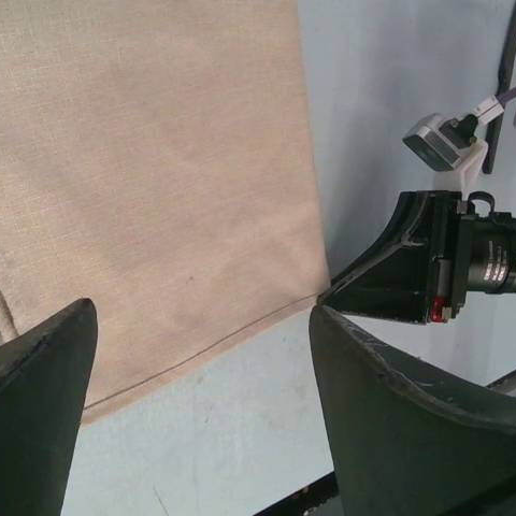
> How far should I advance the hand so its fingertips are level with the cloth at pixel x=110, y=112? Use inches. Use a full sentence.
The forward offset of the cloth at pixel x=110, y=112 from the gripper's fingertips along the approach axis is 6.1 in.
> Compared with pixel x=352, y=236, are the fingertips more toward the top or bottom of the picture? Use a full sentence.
The fingertips are nearer the bottom of the picture than pixel x=352, y=236.
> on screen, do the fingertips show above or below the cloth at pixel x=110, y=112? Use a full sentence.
In the image, the fingertips are below the cloth at pixel x=110, y=112.
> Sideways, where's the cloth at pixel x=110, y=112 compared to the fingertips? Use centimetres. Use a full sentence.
The left/right displacement of the cloth at pixel x=110, y=112 relative to the tool tip is 5.3 cm left.
